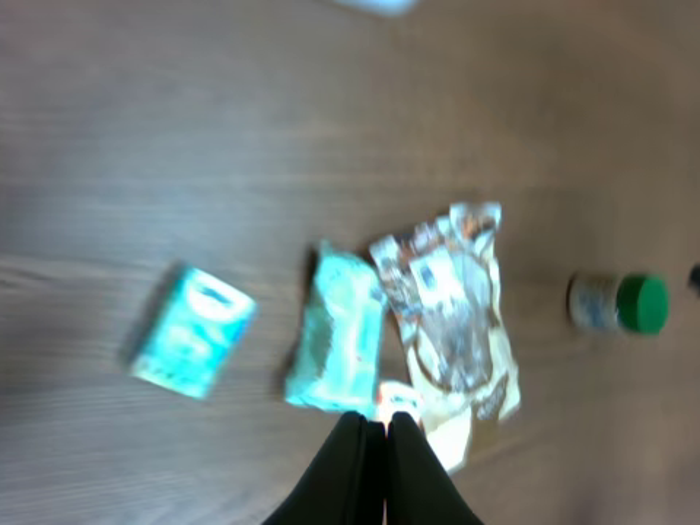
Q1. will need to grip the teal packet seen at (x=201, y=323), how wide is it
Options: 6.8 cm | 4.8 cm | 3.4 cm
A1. 4.8 cm

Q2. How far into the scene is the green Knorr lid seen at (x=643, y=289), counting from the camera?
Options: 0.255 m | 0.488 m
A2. 0.488 m

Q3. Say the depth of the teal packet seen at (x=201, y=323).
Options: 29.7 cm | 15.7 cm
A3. 29.7 cm

